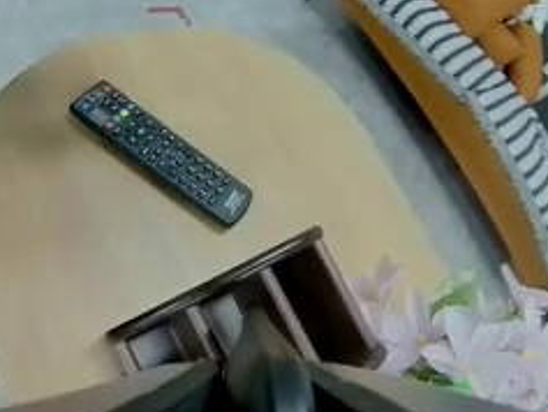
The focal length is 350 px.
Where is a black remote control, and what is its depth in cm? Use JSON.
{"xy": [102, 109], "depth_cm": 31.0}
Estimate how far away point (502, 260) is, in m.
1.349
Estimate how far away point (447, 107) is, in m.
1.140
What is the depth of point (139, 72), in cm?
37.5
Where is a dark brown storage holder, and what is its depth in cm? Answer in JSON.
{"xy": [292, 281], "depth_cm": 25.7}
